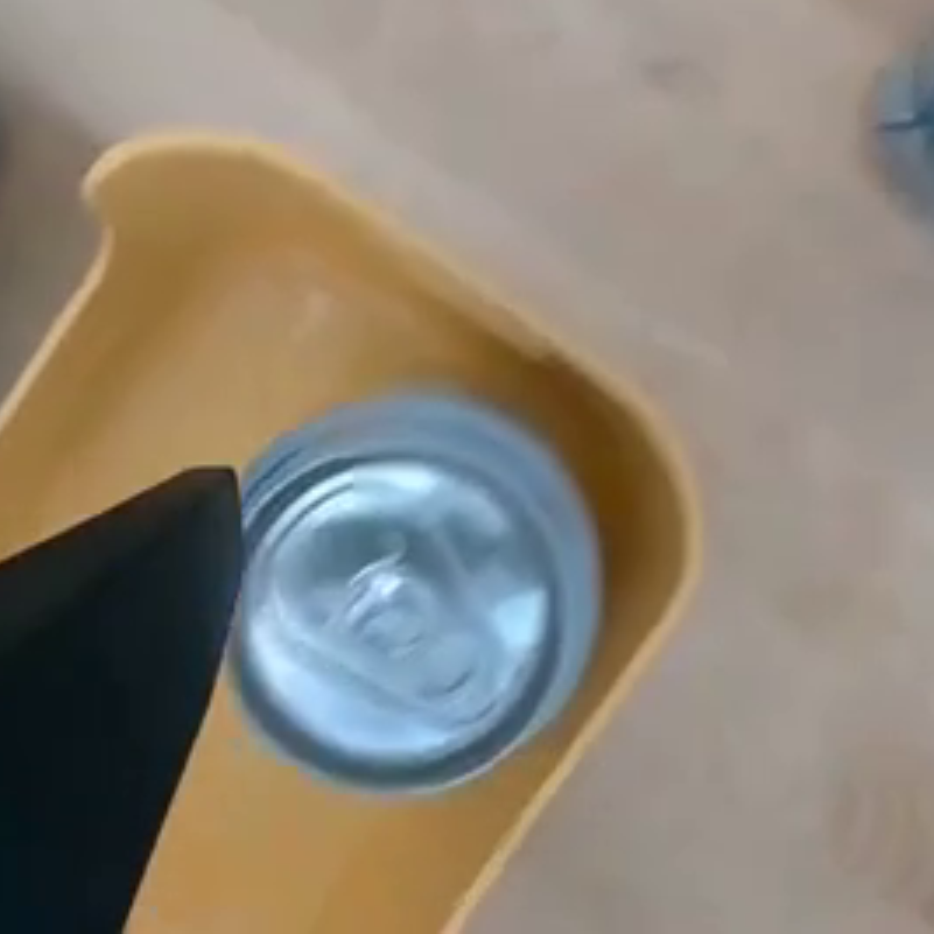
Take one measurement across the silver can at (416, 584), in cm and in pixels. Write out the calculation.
Physical span ≈ 6.1 cm
Endpoints: (416, 397), (416, 792)
Span in pixels = 792 − 397 = 395 px
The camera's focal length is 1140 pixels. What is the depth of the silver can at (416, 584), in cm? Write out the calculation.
Distance = focal length × physical span / span in pixels = 1140 × 6.1 / 395 = 17.6 cm
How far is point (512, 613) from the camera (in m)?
0.174
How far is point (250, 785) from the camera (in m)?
0.292
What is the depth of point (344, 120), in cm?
29.7
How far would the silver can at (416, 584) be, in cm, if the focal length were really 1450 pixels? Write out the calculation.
Distance = focal length × physical span / span in pixels = 1450 × 6.1 / 395 = 22.4 cm
